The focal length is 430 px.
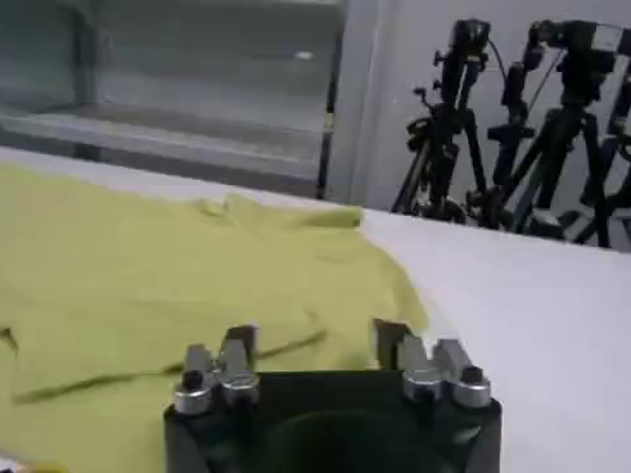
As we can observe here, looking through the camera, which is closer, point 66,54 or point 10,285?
point 10,285

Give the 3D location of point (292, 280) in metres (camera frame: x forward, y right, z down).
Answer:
(0.330, -0.018, 0.034)

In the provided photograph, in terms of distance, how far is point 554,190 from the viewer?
106.1 cm

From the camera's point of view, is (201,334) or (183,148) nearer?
(201,334)

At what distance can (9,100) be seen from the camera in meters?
1.170

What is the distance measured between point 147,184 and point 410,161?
40.98 inches

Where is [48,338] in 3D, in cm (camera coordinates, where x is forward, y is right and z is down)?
(23.3, -15.0, 5.7)

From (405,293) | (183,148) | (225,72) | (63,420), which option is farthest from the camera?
(225,72)

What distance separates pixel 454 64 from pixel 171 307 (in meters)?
0.891

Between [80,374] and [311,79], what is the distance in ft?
3.911

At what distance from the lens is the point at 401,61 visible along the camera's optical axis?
1.362m

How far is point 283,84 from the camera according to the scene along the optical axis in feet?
4.248

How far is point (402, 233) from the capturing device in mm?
454

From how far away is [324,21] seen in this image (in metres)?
1.207

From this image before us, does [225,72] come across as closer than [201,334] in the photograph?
No

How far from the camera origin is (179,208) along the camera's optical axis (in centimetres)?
44.6

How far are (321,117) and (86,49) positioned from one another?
814 mm

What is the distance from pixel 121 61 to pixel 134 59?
0.047 m

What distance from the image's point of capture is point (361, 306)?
30.8 cm

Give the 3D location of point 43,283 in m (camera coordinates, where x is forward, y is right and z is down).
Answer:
(0.287, -0.188, 0.032)

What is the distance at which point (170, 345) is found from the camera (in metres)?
0.240

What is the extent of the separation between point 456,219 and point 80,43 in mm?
1294

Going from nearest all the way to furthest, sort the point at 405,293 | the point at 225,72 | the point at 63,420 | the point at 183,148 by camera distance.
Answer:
the point at 63,420 < the point at 405,293 < the point at 183,148 < the point at 225,72
